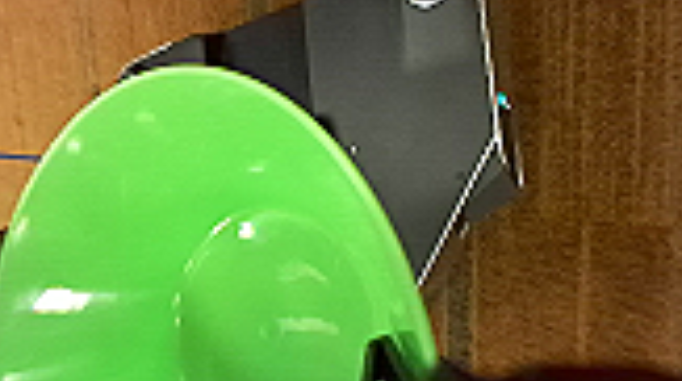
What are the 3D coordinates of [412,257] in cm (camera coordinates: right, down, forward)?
(8.1, 7.7, 43.4)

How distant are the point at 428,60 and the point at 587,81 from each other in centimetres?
34.3

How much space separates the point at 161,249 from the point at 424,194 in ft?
1.049

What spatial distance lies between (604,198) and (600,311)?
0.639 ft

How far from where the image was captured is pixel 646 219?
60.5cm

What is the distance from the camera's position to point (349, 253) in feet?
0.494

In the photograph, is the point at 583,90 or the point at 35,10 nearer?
the point at 583,90

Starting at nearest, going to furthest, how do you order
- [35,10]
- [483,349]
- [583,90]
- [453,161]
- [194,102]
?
[194,102] → [453,161] → [583,90] → [483,349] → [35,10]

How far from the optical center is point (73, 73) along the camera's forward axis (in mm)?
1157

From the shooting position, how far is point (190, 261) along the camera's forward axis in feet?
0.613

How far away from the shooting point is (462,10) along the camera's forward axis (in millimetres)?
427

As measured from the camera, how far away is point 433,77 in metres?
0.446

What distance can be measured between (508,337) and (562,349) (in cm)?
8.9

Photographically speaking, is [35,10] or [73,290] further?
[35,10]

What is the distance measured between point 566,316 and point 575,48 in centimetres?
45.8

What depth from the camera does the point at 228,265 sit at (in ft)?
0.586

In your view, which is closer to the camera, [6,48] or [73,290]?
[73,290]

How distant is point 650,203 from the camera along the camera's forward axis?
0.601 metres

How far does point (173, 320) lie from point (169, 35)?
99.2cm

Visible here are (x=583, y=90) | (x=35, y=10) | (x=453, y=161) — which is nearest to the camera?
(x=453, y=161)

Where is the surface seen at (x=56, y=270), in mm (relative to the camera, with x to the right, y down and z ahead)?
(-129, 36, 171)

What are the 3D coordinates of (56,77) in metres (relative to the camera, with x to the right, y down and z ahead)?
(-0.908, -0.362, 1.195)

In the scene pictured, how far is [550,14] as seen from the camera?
2.056 feet
